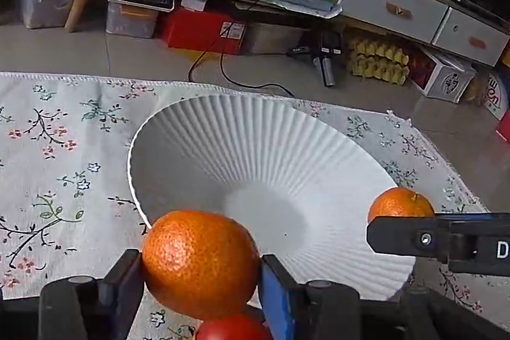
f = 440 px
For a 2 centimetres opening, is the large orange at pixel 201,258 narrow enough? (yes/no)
no

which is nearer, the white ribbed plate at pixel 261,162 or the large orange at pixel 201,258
Closer: the large orange

